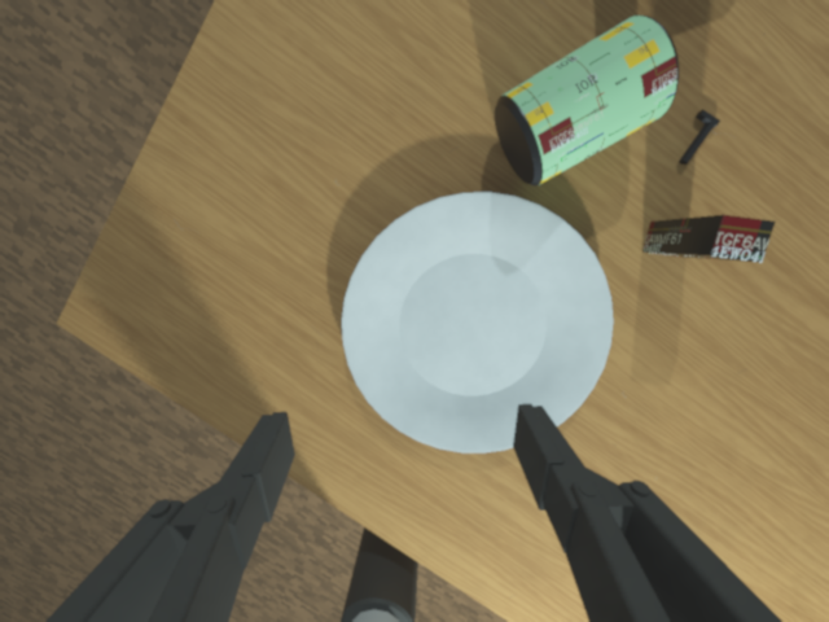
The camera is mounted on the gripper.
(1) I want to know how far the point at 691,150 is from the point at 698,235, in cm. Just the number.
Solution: 10
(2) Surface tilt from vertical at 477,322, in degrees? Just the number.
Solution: 90
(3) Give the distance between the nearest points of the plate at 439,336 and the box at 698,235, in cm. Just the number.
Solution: 5
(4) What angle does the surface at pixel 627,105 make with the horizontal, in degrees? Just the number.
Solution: 31
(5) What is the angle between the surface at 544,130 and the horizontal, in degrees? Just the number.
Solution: 9
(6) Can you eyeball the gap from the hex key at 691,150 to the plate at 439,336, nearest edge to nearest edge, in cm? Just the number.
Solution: 11
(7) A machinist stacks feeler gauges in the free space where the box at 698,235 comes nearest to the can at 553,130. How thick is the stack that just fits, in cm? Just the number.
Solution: 8
